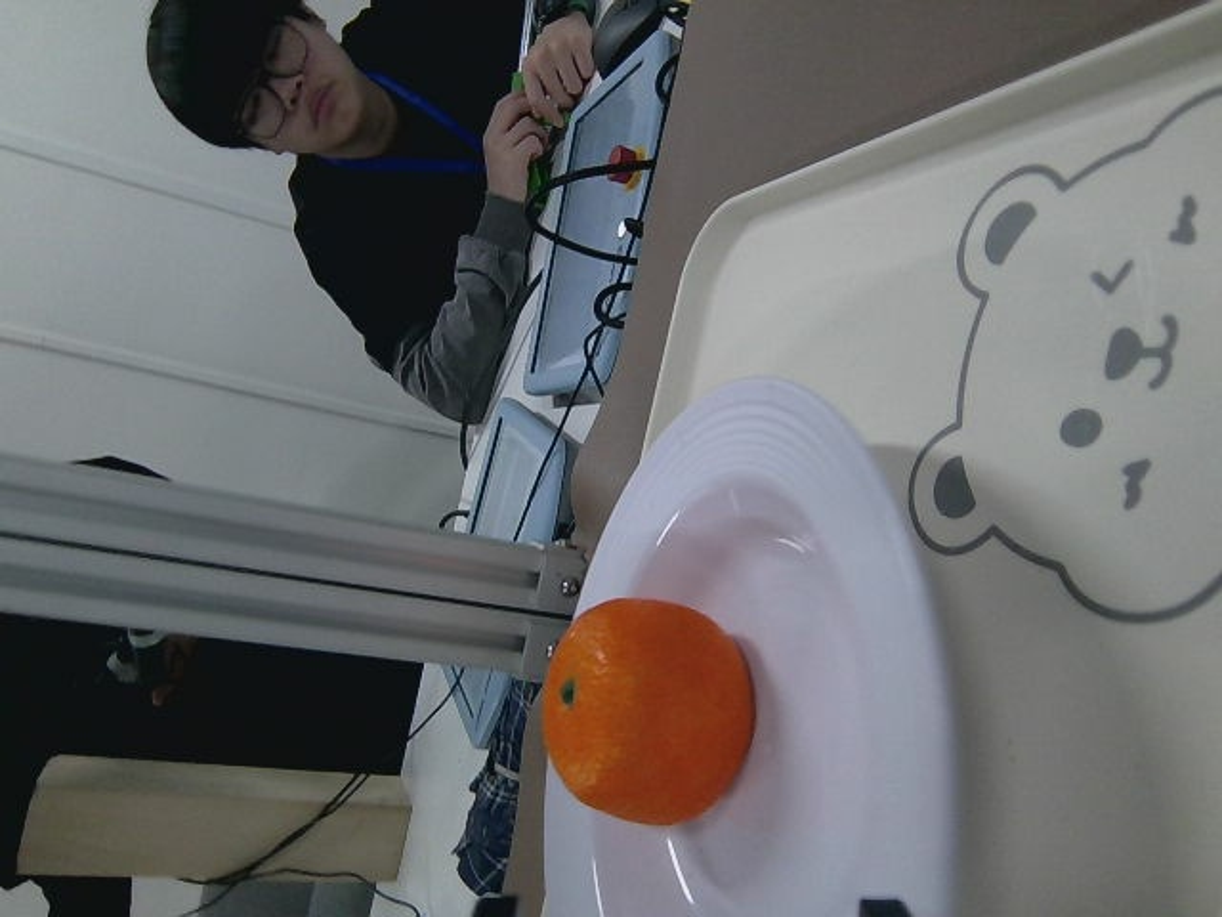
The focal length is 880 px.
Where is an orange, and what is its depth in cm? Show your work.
Position in the image: (646, 686)
Opposite edges: (648, 598), (648, 822)
Apparent size = 822 - 598 = 224 px
Real size: about 6.7 cm
Depth = focal length * real size / apparent size = 880 * 6.7 / 224 = 26.3 cm
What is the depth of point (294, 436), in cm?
232.5
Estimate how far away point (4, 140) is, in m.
2.111
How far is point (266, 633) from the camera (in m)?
0.385
